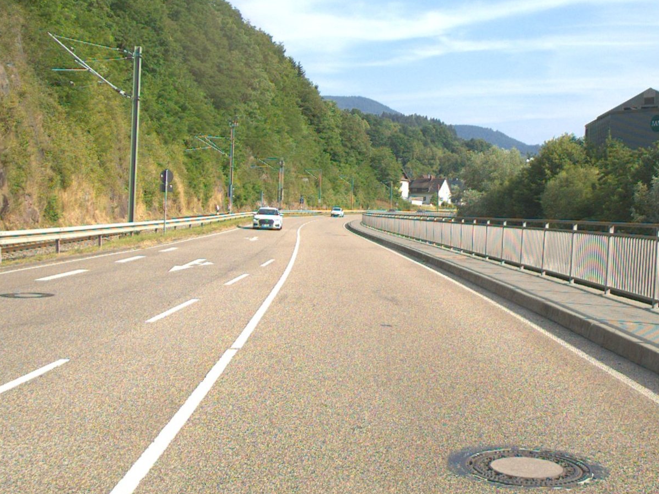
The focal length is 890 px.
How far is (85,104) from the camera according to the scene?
184 feet

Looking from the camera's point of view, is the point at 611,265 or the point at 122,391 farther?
the point at 611,265

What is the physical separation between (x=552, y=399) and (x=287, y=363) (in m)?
2.65

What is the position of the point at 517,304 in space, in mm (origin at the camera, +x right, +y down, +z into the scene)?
(2920, 849, 13710)

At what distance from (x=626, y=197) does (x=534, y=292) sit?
6344cm

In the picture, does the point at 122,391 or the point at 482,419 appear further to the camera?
the point at 122,391

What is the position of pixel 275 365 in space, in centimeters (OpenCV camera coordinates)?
(-50, 106, 840)

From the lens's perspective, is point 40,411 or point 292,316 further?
point 292,316

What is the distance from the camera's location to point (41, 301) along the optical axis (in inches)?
526

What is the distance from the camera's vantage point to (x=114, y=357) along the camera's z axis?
876 cm

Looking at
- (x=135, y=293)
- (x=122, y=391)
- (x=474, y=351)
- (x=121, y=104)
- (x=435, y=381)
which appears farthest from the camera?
(x=121, y=104)

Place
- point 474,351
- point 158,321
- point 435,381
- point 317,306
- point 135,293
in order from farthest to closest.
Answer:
point 135,293 → point 317,306 → point 158,321 → point 474,351 → point 435,381

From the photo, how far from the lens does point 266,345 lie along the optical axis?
31.8ft

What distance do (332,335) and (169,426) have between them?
4.40 m

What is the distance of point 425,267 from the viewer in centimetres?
2172

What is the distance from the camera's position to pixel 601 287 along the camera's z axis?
1492 cm

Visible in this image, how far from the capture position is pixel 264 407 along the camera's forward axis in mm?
6630

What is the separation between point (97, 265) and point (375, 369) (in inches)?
547

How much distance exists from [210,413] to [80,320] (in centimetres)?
546

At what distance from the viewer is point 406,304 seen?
13491 mm

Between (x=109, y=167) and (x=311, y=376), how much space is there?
2314 inches

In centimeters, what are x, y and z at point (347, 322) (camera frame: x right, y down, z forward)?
(23, 92, 1142)

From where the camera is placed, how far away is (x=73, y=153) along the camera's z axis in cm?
5298
